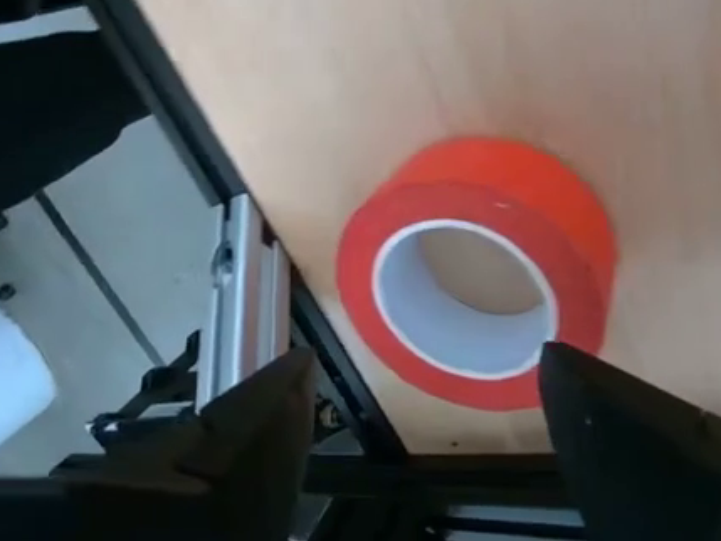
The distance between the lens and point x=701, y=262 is 5 in.
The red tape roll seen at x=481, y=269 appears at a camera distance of 6 in.
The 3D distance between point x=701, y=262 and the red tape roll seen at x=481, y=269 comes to 2 in.
